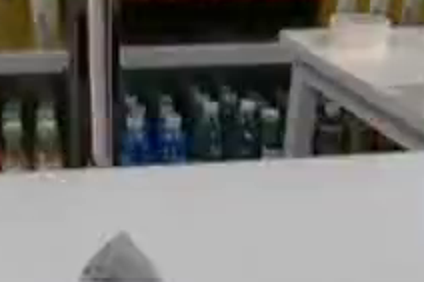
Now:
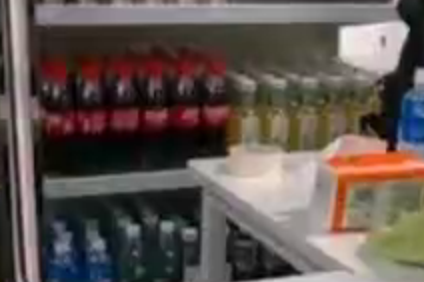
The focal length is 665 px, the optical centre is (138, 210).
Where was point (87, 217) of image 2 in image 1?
[161, 92]
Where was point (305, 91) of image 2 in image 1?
out of view
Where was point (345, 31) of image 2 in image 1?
out of view
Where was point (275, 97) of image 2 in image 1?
out of view
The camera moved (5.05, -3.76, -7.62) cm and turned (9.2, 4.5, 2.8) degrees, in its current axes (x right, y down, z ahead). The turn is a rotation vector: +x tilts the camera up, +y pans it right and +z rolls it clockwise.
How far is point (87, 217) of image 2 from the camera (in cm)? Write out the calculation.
Same point in image 1: (161, 92)
Lens distortion: small
With the camera's turn undone = (161, 92) rotated by (-9.2, -4.5, -2.8) degrees = (106, 200)
Parallax in x = 106 − 87 = 19 px
Pixels from centre = 106 − 138 = -32 px
Depth = (focal length × move right − pixels from centre × move ahead) ÷ parallax = (665 × 5.05 − (-32) × (-7.62)) ÷ 19 = (3358.25 − 243.84) ÷ 19 = 3114.41 ÷ 19 = 163.9 cm
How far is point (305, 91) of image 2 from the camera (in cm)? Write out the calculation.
Same point in image 1: out of view, so can't triangulate
Depth ≈ 154.0 cm
